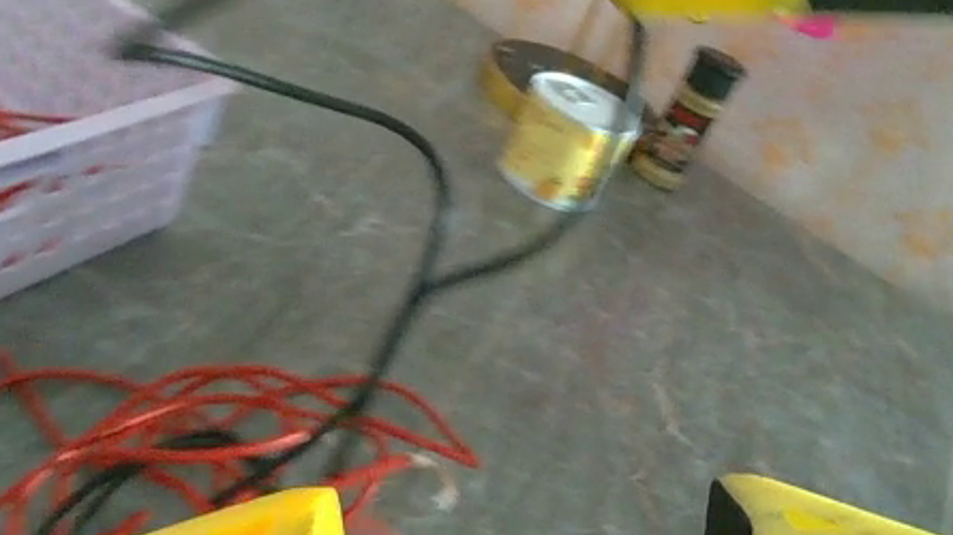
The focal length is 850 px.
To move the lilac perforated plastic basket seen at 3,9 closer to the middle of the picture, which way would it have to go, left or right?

right

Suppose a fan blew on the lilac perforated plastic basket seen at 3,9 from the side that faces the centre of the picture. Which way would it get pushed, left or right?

left

